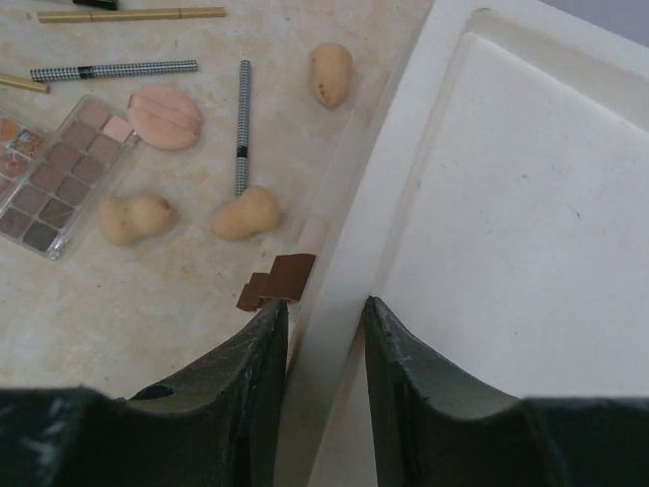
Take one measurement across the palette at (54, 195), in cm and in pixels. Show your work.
Actual size ≈ 12.8 cm
Edge pixels: (21, 244), (113, 112)
Size in the image = √((113 - 21)² + (244 - 112)²) = 161 px
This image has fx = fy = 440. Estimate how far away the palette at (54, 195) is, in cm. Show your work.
Distance from the camera = focal length · actual size / size in the image = 440 · 12.8 / 161 = 35.0 cm
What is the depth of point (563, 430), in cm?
3.2
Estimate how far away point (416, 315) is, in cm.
16.6
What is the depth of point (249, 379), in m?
0.081
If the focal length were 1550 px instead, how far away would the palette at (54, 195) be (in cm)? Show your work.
Distance from the camera = focal length · actual size / size in the image = 1550 · 12.8 / 161 = 123.2 cm
